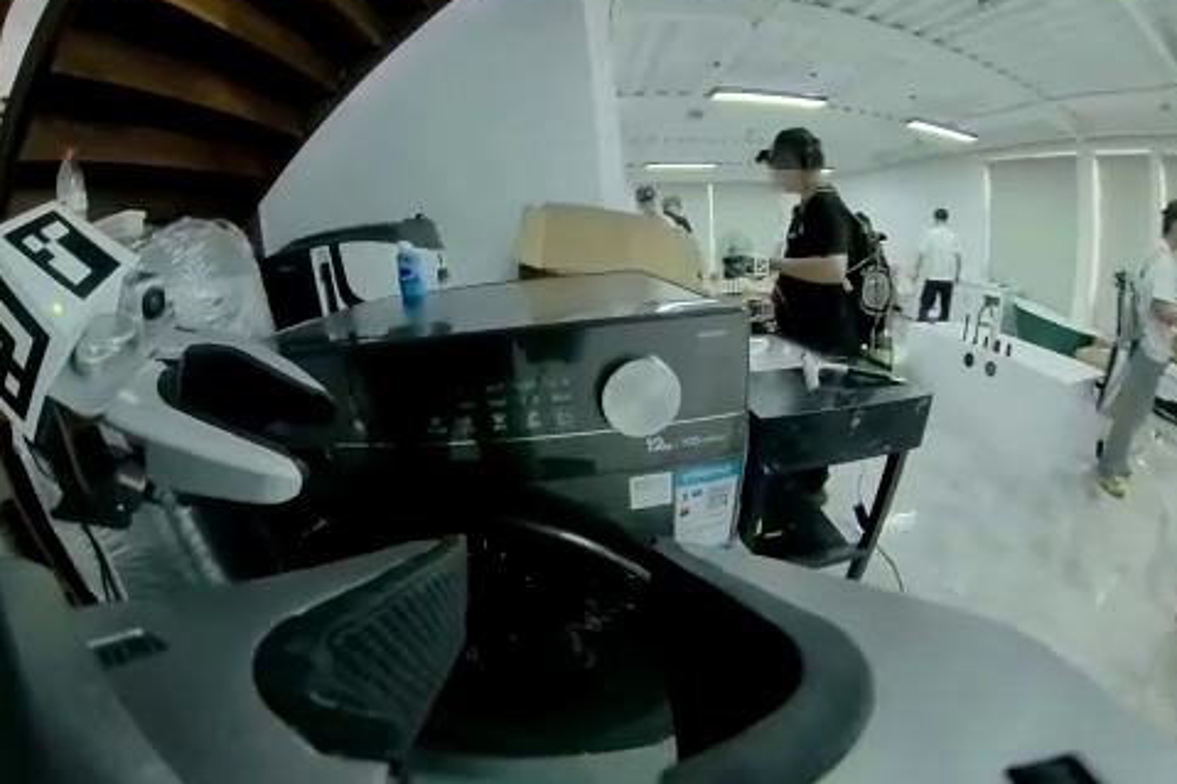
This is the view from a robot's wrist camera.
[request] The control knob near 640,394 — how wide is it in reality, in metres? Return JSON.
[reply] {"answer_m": 0.064}
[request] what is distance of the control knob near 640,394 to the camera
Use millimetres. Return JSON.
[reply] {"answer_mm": 287}
